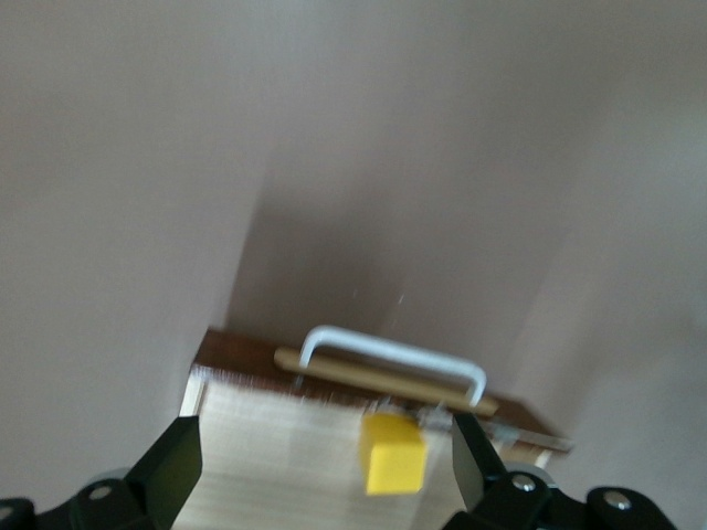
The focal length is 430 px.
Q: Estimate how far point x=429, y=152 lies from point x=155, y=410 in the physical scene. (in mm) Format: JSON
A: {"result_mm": 428}
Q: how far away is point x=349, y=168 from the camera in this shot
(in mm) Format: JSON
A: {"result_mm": 444}
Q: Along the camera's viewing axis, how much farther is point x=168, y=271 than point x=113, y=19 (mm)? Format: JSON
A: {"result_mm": 77}
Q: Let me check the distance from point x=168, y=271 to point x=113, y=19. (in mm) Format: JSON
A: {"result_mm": 237}
